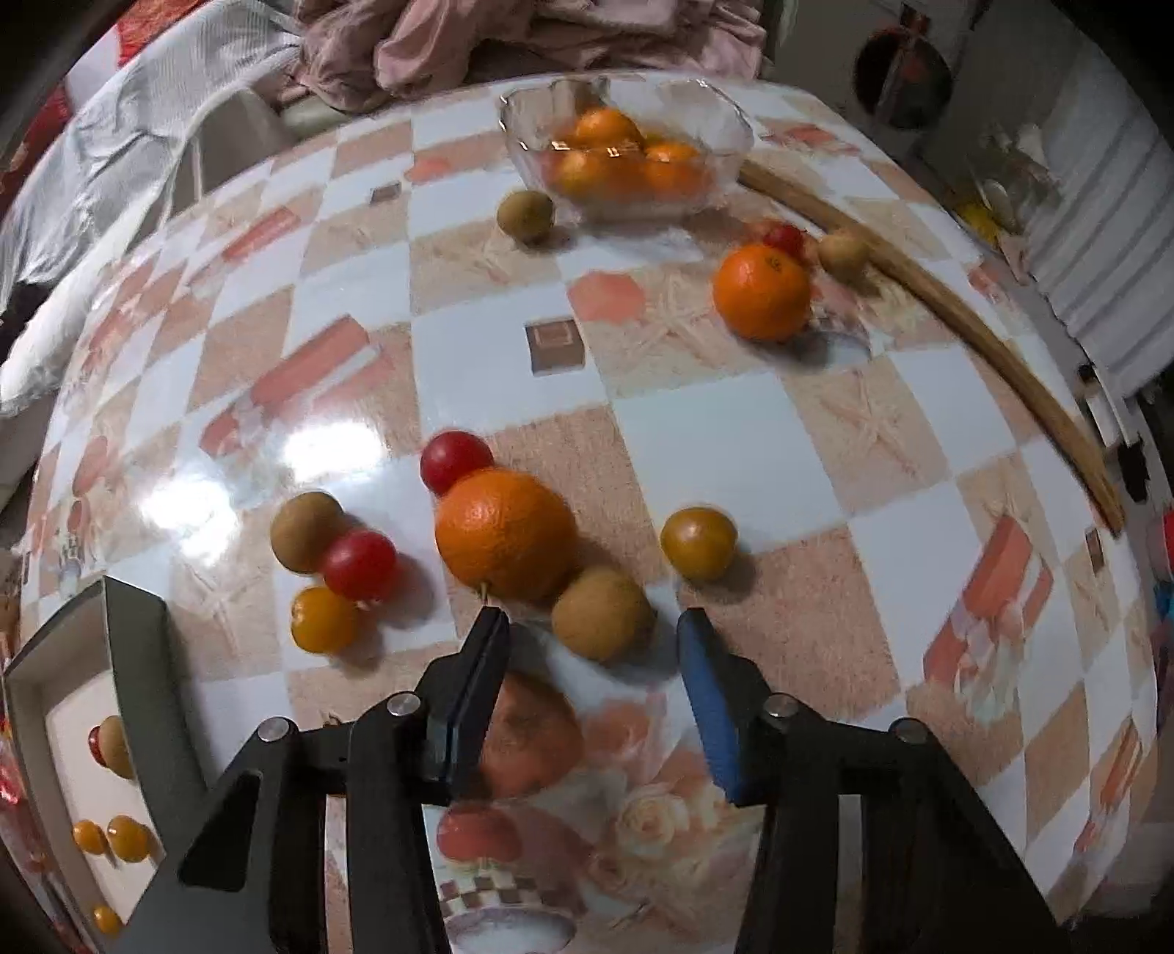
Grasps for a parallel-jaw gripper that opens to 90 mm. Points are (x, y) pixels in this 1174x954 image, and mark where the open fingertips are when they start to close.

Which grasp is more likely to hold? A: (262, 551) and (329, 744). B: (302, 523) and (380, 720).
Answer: B

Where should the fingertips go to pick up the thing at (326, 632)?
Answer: [[317, 556], [395, 647]]

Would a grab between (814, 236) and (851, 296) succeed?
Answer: Yes

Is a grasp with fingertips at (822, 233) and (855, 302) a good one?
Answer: Yes

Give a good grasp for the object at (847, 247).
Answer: [[784, 265], [878, 260]]

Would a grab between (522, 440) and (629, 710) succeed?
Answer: Yes

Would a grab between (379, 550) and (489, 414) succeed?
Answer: No

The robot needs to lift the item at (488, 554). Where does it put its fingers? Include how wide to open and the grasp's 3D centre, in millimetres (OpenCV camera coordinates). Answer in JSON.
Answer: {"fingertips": [[482, 650], [608, 501]], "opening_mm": 55, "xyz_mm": [-12, 20, 124]}

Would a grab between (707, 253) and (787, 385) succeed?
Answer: Yes

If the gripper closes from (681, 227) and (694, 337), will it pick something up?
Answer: No

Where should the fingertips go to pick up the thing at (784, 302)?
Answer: [[684, 280], [823, 344]]

